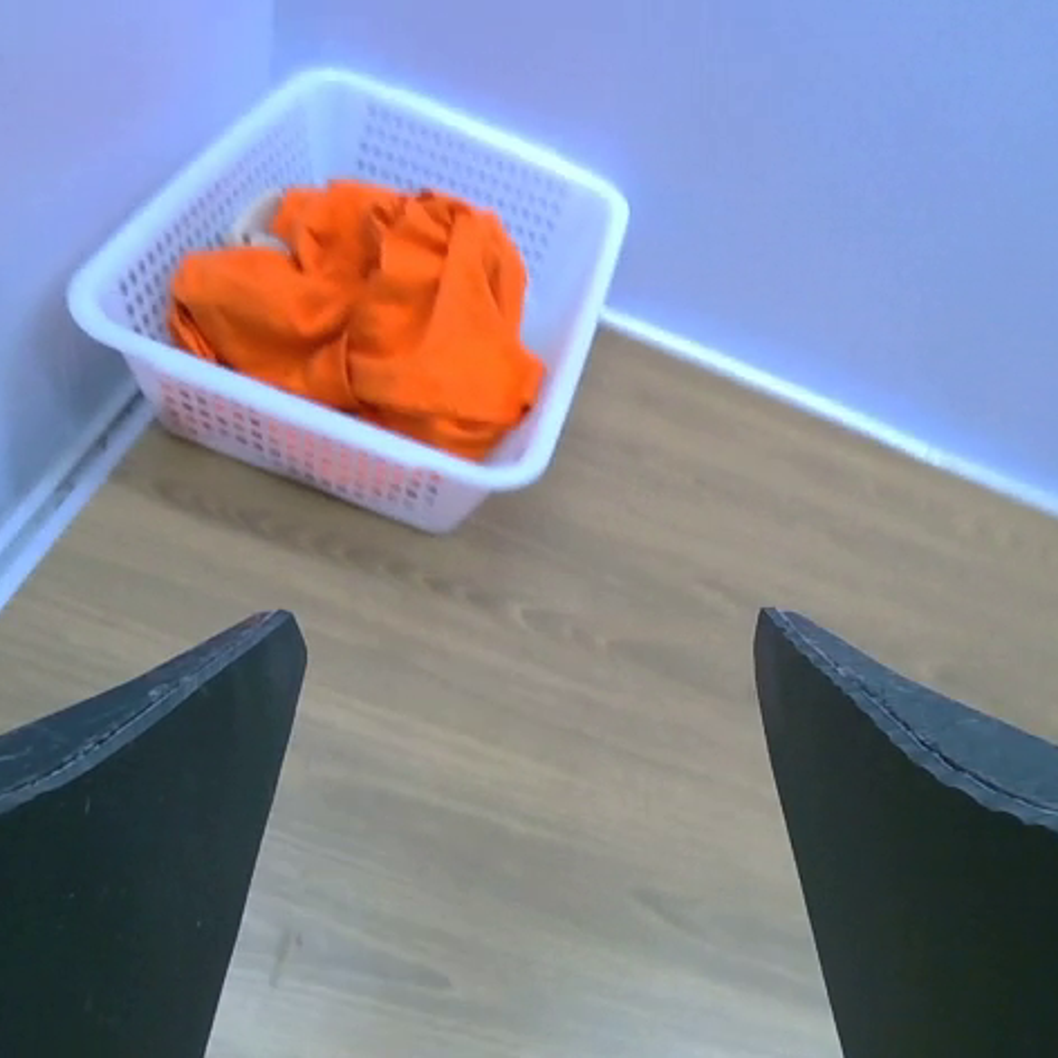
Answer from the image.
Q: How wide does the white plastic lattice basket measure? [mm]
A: 265 mm
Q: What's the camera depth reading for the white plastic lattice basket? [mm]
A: 660 mm
